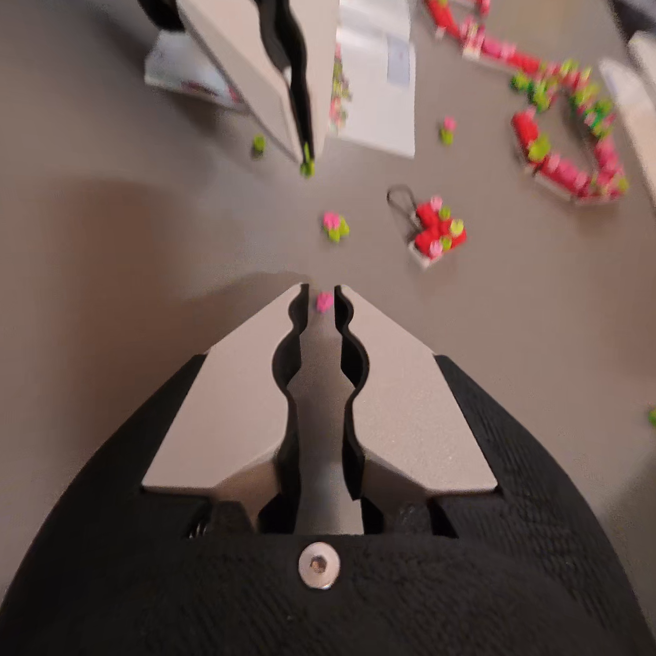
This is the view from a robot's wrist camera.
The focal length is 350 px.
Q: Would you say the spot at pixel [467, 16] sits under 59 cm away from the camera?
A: yes
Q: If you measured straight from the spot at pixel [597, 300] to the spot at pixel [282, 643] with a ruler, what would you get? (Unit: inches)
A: 10.9
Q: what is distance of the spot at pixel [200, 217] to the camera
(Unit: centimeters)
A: 17.8
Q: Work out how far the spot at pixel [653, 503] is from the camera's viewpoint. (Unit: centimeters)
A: 19.6
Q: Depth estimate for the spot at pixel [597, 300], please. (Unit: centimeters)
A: 24.0
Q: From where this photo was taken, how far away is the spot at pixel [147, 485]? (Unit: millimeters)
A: 65
